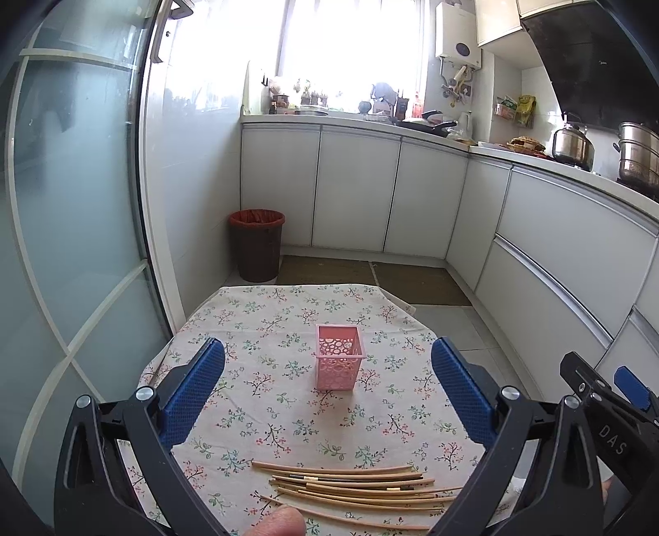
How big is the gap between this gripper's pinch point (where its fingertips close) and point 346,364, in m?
0.285

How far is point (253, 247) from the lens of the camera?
3.579 ft

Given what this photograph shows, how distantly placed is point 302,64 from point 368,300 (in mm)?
1759

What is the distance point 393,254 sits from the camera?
1.432m

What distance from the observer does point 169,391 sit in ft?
0.226

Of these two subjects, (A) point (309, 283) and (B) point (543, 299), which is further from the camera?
(A) point (309, 283)

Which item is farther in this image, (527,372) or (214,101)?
(214,101)

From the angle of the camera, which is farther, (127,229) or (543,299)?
(543,299)

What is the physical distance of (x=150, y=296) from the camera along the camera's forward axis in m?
0.428

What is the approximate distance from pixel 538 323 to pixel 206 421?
984mm

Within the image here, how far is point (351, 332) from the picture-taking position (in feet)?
1.445

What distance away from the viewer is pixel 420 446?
32.2cm

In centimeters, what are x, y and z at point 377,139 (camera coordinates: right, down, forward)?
(23.1, -64.0, 111.3)

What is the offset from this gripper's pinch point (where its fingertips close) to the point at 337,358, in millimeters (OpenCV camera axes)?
(12, 103, 248)

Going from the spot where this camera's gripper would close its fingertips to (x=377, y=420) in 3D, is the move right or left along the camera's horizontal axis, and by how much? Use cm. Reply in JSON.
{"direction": "right", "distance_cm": 8.2}

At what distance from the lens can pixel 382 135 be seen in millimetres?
1104

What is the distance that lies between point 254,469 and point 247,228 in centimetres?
92.8

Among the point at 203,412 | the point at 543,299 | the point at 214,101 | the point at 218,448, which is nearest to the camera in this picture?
the point at 218,448

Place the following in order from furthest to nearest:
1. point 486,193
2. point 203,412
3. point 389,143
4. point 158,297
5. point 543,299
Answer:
1. point 389,143
2. point 486,193
3. point 543,299
4. point 158,297
5. point 203,412

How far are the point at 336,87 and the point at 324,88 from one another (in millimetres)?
88

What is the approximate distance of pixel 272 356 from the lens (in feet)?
1.586

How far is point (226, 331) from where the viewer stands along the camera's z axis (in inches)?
20.67

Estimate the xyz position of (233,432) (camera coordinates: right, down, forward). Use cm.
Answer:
(-15.2, 25.6, 32.1)

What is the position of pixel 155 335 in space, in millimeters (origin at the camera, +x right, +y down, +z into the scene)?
(-378, 142, 443)

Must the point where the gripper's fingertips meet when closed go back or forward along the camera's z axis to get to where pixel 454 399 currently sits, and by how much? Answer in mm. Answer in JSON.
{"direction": "back", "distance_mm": 46}

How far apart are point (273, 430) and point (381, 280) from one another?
1.055 m

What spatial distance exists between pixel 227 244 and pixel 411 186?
0.975 metres
